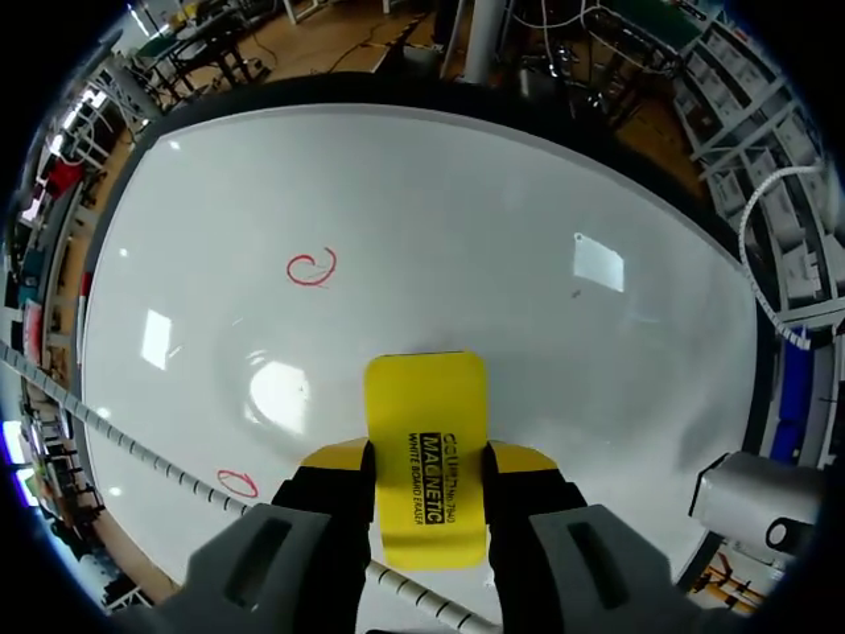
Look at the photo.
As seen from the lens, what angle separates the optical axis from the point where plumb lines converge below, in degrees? roughly 8 degrees
